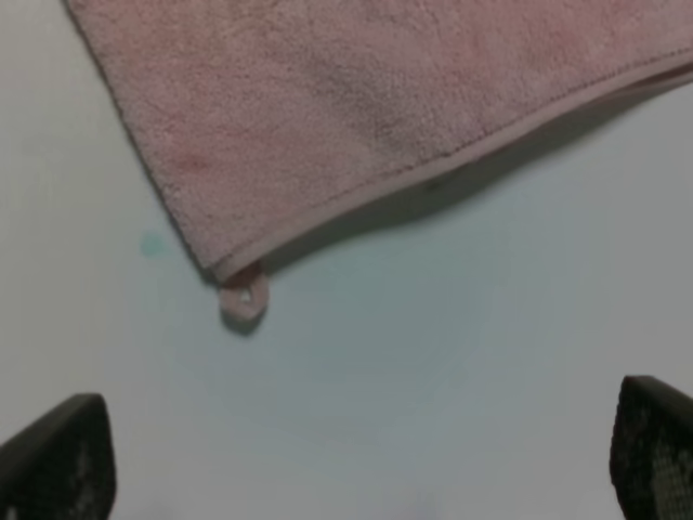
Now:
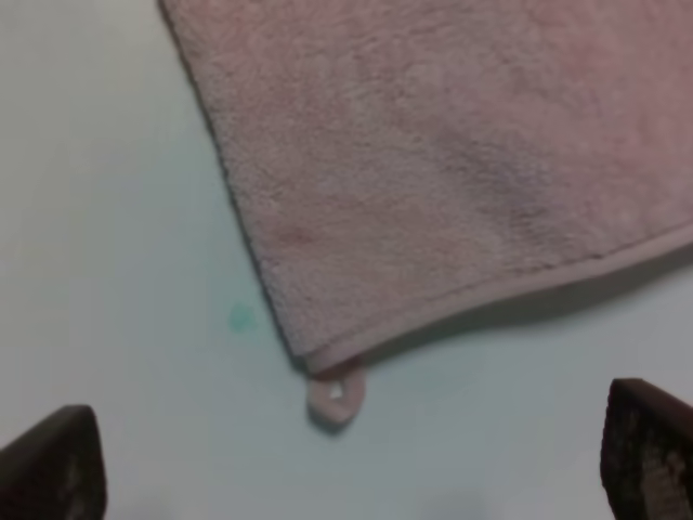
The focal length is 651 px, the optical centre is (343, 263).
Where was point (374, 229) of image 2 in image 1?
[260, 150]
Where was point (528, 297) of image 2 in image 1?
[401, 199]
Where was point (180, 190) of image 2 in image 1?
[81, 131]
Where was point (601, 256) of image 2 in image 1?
[449, 154]
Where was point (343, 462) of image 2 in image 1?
[259, 355]
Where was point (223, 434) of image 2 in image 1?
[150, 344]
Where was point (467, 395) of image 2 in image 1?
[358, 288]
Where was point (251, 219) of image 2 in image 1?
[150, 151]
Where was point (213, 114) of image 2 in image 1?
[103, 59]
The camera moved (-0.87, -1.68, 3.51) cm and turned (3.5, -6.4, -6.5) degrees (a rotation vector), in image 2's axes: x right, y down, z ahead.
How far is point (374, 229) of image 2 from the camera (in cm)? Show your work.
In image 1: (260, 150)
Lens distortion: small
With the camera's turn undone = (260, 150) rotated by (-3.5, 6.4, 6.5) degrees = (344, 187)
Shift in y = 187 - 229 = -42 px
Pixels from centre = 187 - 263 = -76 px
Depth = (focal length × move down - pixels from centre × move ahead) / shift = (651 × (-1.68) - (-76) × 3.51) / (-42) = (-1093.68 - (-266.76)) / (-42) = -826.92 / (-42) = 19.7 cm
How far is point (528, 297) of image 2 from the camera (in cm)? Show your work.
In image 1: (401, 199)
Lens distortion: small
With the camera's turn undone = (401, 199) rotated by (-3.5, 6.4, 6.5) degrees = (480, 249)
Shift in x = 480 - 528 = -48 px
Pixels from centre = 480 - 343 = 137 px
Depth = (focal length × move right - pixels from centre × move ahead) / shift = (651 × (-0.87) - 137 × 3.51) / (-48) = (-566.37 - 480.87) / (-48) = -1047.24 / (-48) = 21.8 cm
